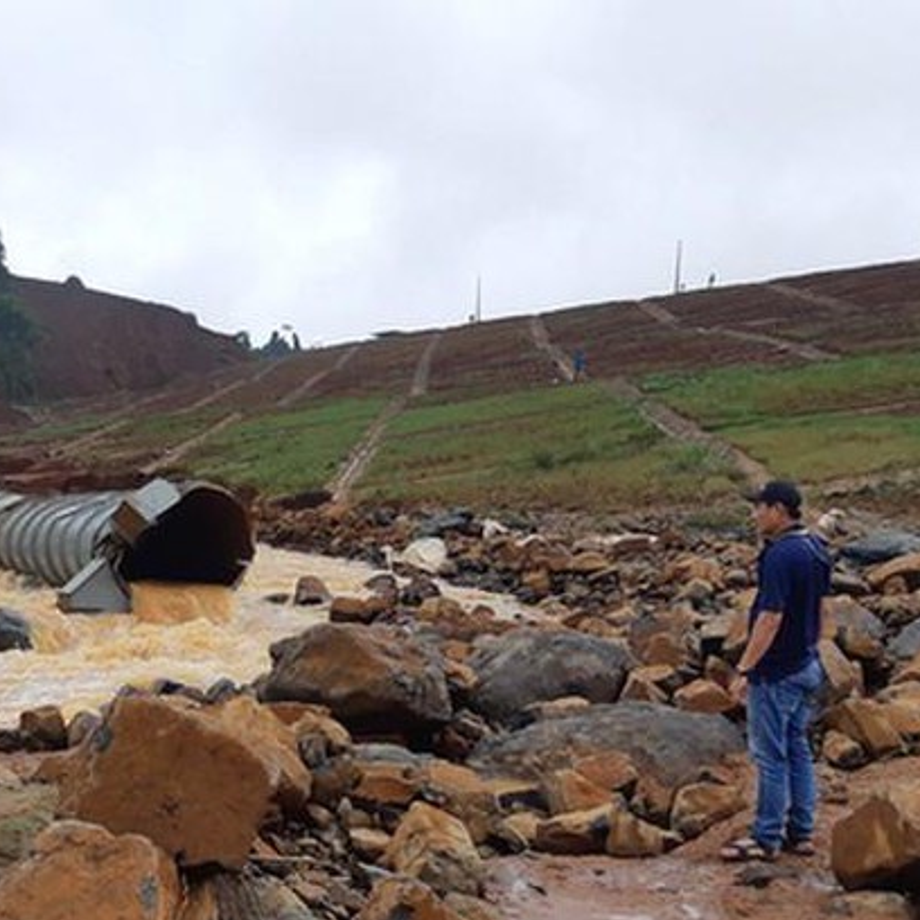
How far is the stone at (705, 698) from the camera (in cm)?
751.6
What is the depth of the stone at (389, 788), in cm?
607.0
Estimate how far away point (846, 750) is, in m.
6.85
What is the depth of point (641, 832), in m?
5.84
